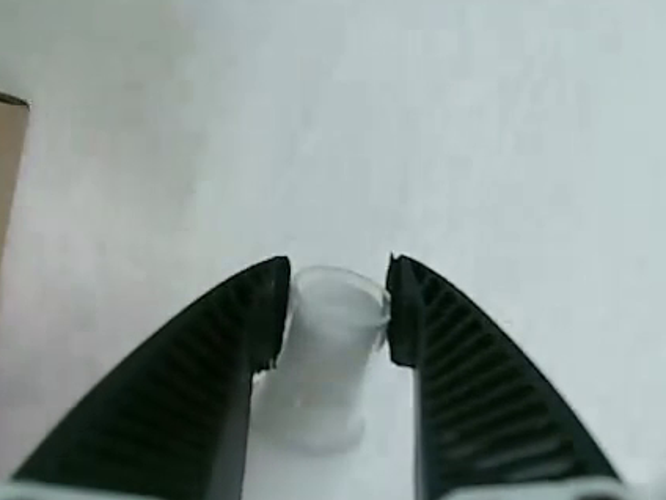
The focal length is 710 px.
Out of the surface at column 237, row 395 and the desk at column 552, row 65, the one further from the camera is the desk at column 552, row 65.
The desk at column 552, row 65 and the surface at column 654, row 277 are 3.2 in apart.
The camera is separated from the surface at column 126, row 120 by 8.6 in.
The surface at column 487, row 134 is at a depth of 9.2 in.
